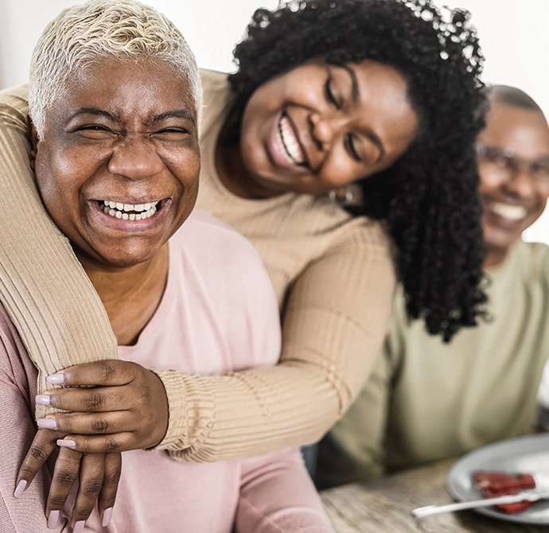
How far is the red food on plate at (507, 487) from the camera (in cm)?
128.8
